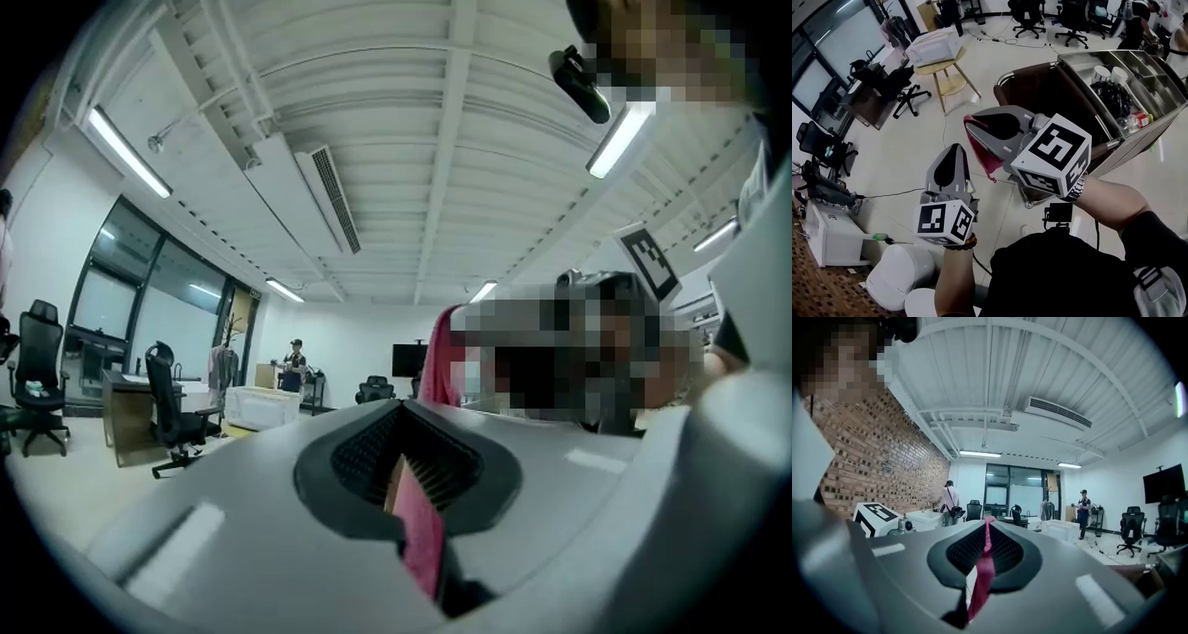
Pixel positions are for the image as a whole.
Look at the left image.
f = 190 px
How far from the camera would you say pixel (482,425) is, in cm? 7.1 cm.
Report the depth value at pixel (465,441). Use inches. 2.4 in.
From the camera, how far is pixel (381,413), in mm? 88 mm.
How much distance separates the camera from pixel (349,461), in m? 0.062 m.
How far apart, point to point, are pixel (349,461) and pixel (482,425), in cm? 5.8 cm.
